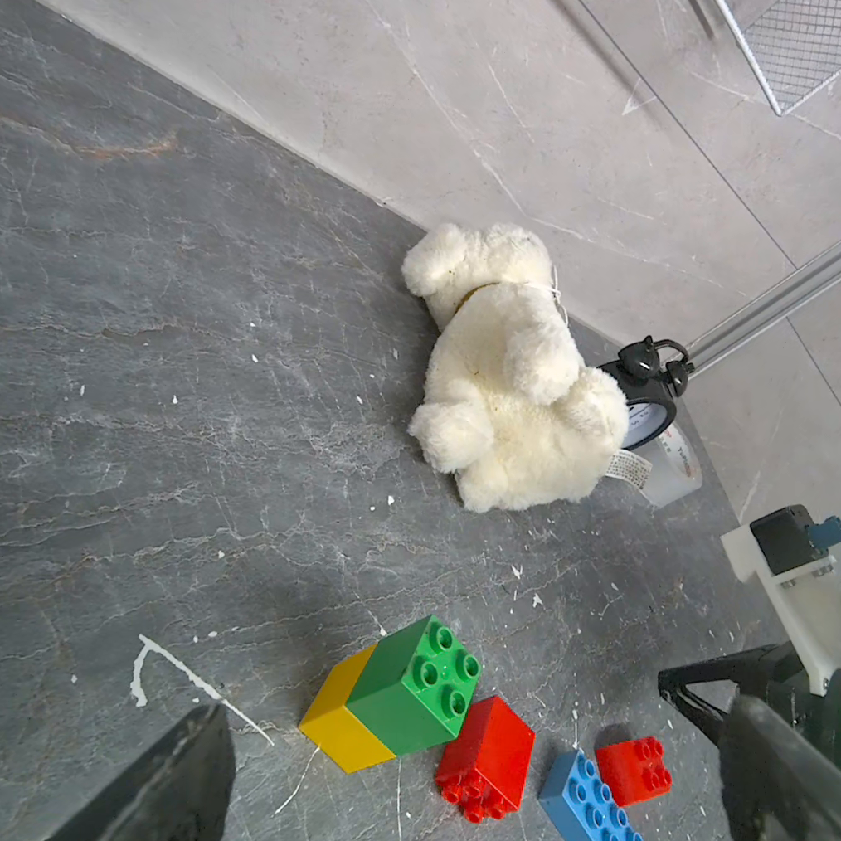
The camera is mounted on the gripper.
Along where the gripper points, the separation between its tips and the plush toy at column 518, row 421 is 28.7 cm.
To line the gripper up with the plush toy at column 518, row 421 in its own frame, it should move 3.0 cm to the right and 8.5 cm down.
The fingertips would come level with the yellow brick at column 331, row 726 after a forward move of 9.7 cm.
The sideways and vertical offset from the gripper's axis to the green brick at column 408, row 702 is 2.6 cm to the left and 9.6 cm down.
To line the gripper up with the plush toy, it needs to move 3.0 cm to the right.
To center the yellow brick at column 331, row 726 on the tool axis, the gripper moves 6.2 cm to the left and 12.8 cm down.
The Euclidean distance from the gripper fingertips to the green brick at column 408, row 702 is 13.0 cm.
